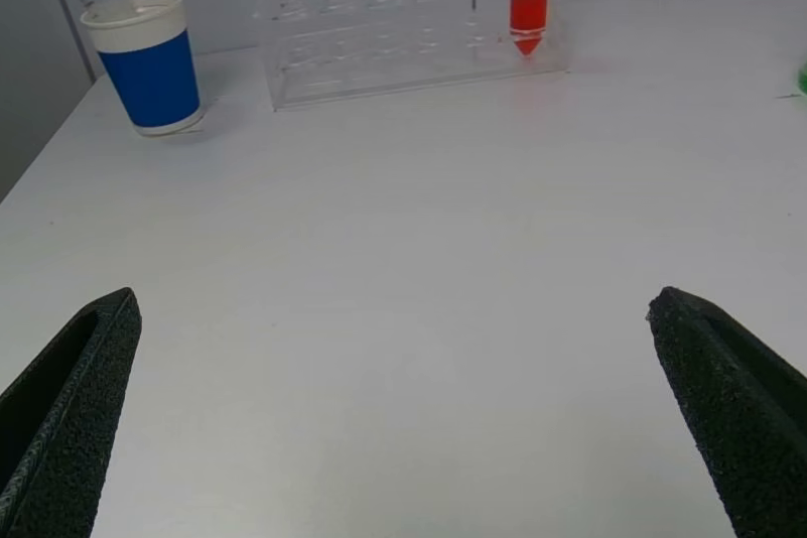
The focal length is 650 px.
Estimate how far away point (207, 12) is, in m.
0.67
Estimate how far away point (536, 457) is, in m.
0.25
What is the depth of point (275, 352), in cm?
31.5
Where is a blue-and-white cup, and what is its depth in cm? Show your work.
Pixel: (139, 35)
Opposite edges: (110, 78), (190, 50)
Span in the image = √((190 - 110)² + (78 - 50)²) = 85 px
True span ≈ 6.5 cm
Depth = focal length · true span / span in the image = 650 · 6.5 / 85 = 49.7 cm
